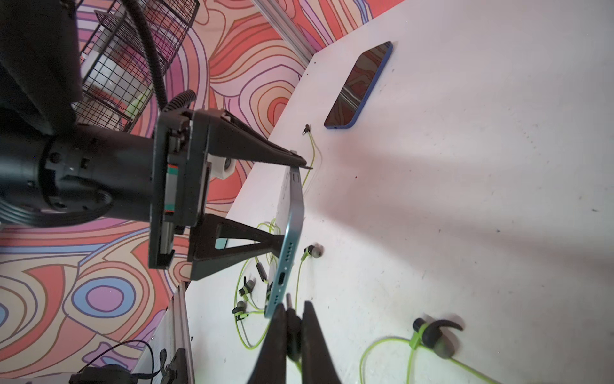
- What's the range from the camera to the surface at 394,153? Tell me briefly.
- That's 251 millimetres.
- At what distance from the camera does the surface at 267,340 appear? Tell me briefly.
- That's 73 millimetres.
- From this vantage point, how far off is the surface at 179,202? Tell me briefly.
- The depth is 141 millimetres.
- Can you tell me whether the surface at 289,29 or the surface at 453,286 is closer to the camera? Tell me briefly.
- Going with the surface at 453,286.
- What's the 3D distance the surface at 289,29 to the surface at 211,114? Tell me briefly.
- 636 millimetres
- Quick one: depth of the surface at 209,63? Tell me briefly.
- Estimated at 558 millimetres.
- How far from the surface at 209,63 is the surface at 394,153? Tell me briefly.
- Around 533 millimetres.
